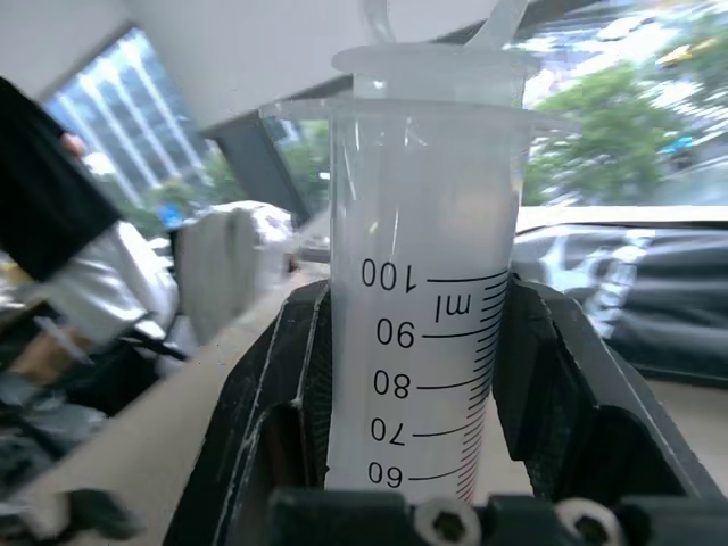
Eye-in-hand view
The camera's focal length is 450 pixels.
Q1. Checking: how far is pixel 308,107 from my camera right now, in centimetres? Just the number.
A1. 7.6

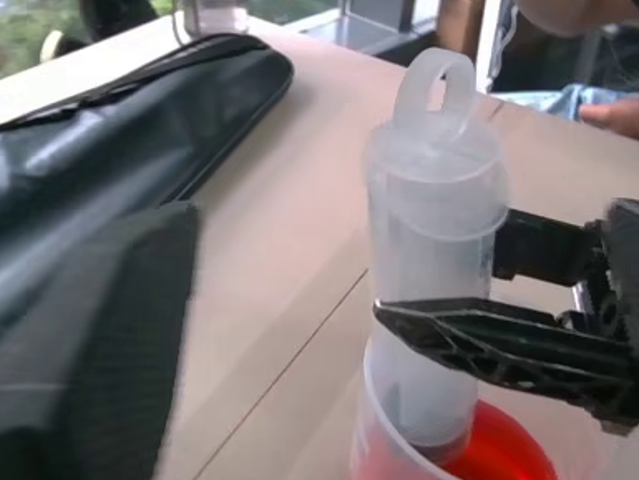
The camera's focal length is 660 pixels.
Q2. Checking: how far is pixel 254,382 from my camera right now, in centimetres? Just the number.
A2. 33.4

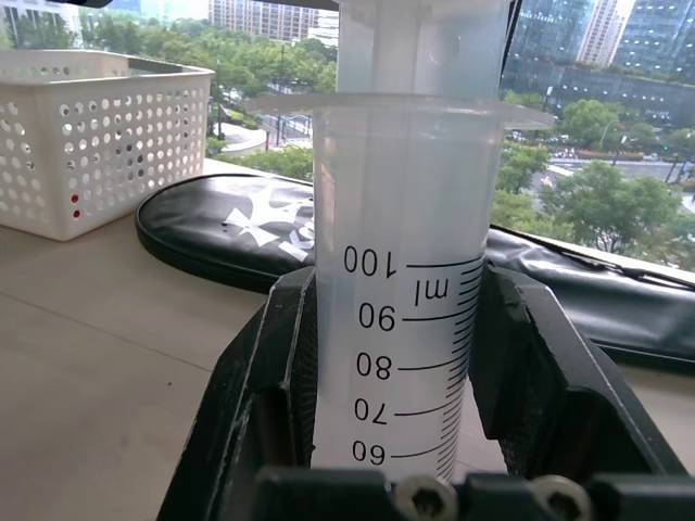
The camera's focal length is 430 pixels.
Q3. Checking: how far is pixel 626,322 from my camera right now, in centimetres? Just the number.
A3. 31.5

